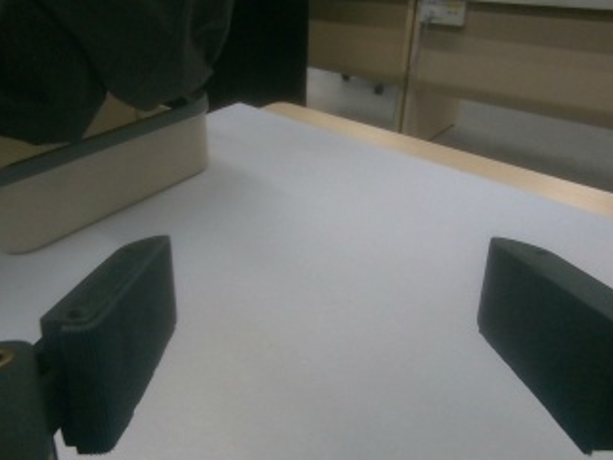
measured distance the tub located at [75, 181] to the spot at pixel [158, 213]	8 centimetres
3D distance between the garment located at [54, 56] and the spot at pixel [497, 227]	41 centimetres
depth to the garment located at [54, 56]	32 centimetres
further back: the spot at pixel [502, 353] or the spot at pixel [497, 227]	the spot at pixel [497, 227]
distance camera to the spot at pixel [573, 138]	217 centimetres
estimated depth of the tub located at [75, 181]	38 centimetres
real distance the spot at pixel [602, 236] to the spot at pixel [497, 430]	25 centimetres
